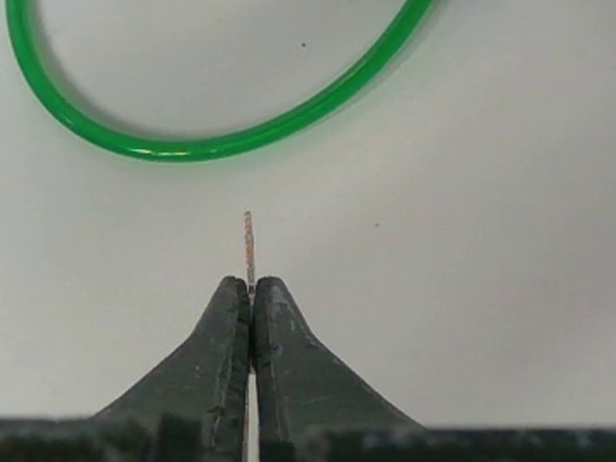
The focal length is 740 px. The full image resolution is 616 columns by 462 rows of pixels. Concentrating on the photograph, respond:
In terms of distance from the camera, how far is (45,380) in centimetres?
38.0

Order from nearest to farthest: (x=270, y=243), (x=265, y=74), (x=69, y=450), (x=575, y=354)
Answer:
1. (x=69, y=450)
2. (x=575, y=354)
3. (x=270, y=243)
4. (x=265, y=74)

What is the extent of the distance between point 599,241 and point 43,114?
12.18 inches

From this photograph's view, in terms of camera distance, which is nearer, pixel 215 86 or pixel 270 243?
pixel 270 243

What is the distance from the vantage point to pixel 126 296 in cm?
38.5

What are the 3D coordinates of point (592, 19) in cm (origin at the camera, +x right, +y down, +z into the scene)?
(14.6, -10.9, 38.7)

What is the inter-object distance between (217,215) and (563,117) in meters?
0.18

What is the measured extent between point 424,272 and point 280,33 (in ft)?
0.52

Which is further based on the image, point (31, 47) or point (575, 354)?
point (31, 47)

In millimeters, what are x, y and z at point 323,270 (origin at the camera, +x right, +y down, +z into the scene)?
(7, 19, 373)

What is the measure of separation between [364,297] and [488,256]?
62 mm

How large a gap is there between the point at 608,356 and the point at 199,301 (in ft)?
0.64

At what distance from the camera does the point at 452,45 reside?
0.40m

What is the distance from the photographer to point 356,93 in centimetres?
39.6

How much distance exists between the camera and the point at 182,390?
3.50 inches

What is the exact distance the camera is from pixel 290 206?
38.4 centimetres

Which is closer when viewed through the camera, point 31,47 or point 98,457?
point 98,457

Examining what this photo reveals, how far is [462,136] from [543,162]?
0.04m

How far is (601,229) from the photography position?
0.36 m

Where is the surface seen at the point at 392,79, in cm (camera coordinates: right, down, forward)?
(4.4, -8.1, 39.5)

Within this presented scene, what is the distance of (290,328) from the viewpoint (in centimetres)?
11.3

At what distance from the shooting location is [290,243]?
37.9 centimetres

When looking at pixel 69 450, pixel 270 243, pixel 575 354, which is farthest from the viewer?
pixel 270 243
